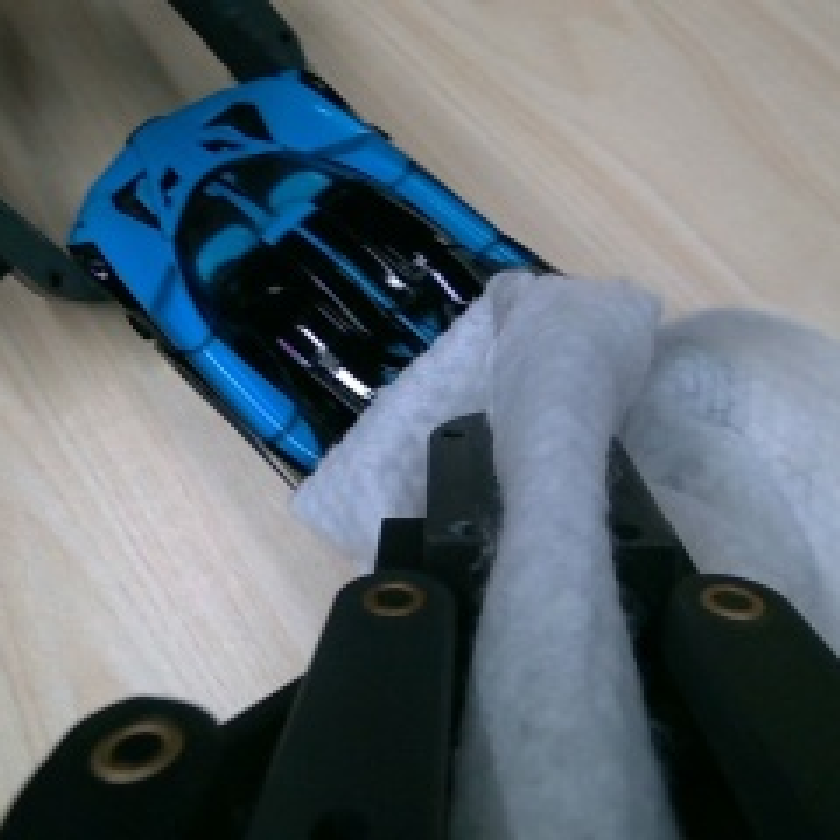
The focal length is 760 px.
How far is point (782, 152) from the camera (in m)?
0.181
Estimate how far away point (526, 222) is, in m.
0.179
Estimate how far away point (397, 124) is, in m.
0.192
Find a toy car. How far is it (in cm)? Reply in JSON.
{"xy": [288, 253], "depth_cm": 14.7}
